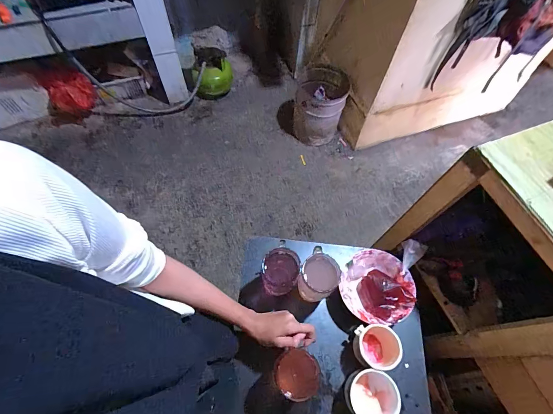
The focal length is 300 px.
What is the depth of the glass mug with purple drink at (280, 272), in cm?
61.1
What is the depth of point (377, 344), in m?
0.537
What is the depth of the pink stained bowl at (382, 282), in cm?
63.2
